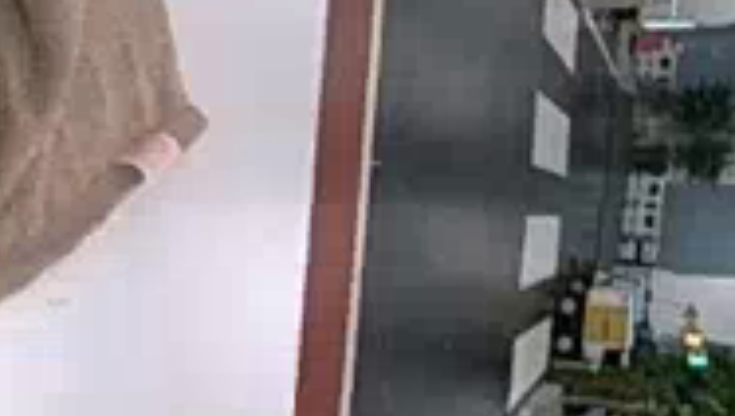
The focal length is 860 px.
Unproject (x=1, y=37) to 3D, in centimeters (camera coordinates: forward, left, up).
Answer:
(28.8, 13.0, 6.2)

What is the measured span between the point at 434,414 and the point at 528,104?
265.8cm

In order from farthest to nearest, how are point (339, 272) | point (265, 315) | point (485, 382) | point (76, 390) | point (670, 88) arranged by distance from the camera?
point (670, 88)
point (485, 382)
point (339, 272)
point (265, 315)
point (76, 390)

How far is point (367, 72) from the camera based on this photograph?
3182mm

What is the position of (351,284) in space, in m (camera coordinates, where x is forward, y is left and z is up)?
(3.211, 0.070, -0.284)

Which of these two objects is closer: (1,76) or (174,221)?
(1,76)

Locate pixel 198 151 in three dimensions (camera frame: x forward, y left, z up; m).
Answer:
(0.456, 0.092, 0.031)

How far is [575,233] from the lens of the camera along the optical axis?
9.556m

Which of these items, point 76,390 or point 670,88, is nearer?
point 76,390

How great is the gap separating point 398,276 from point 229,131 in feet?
10.841

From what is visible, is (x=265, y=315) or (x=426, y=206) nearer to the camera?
(x=265, y=315)

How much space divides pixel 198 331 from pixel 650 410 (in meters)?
8.496

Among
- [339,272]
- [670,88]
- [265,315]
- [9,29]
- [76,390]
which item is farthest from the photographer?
[670,88]

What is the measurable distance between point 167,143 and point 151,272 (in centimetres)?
6.9

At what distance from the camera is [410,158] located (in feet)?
12.444

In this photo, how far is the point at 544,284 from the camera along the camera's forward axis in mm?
7741

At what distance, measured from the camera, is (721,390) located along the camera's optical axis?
873.5 cm

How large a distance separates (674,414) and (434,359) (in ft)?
15.683

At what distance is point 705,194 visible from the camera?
565.01 inches

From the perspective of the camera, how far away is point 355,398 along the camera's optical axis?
337.5cm

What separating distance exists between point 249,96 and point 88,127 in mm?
164

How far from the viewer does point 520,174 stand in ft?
20.501

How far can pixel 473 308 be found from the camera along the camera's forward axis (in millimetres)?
5232
